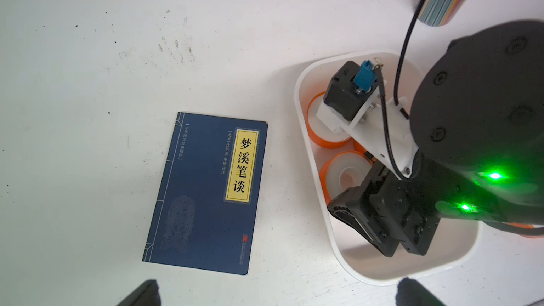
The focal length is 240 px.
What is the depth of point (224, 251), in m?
0.282
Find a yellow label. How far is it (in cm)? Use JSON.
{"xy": [238, 191], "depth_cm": 30.3}
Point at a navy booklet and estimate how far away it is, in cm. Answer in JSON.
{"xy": [200, 233], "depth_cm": 28.9}
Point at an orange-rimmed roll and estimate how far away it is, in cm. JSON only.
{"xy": [330, 140], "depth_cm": 30.8}
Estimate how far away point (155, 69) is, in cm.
36.2
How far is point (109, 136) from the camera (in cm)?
33.1
